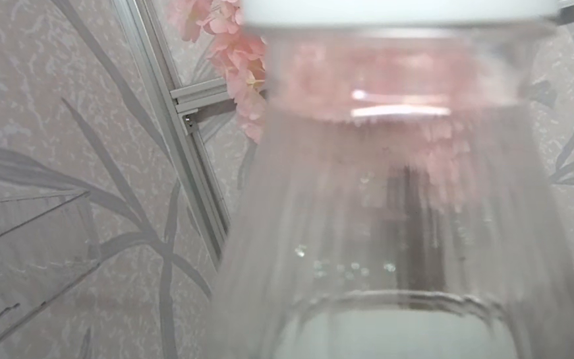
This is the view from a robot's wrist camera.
For the log: distance between the spot at pixel (132, 310) and the spot at pixel (212, 156)? Measure in centimeters. Just the number.
Answer:
21.8
Can you tell if the spot at pixel (210, 103) is closer to the camera than the spot at pixel (82, 341)?
Answer:
Nope
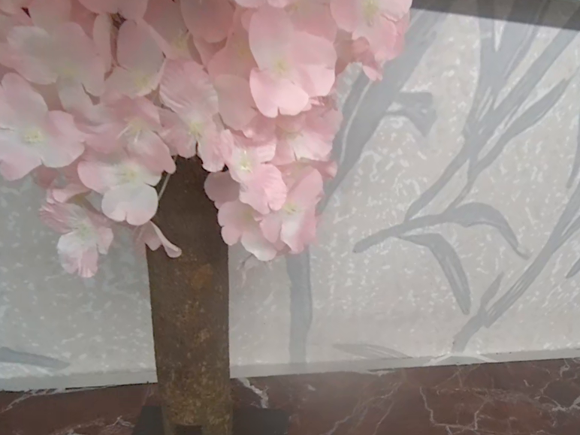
For the log: distance between the spot at pixel (274, 360) and the spot at pixel (43, 107)? Measure in centimeters. Just the number.
Answer:
40.6
Can you tell if the spot at pixel (469, 369) is closer to the camera than the spot at pixel (176, 286)?
Answer:
Nope
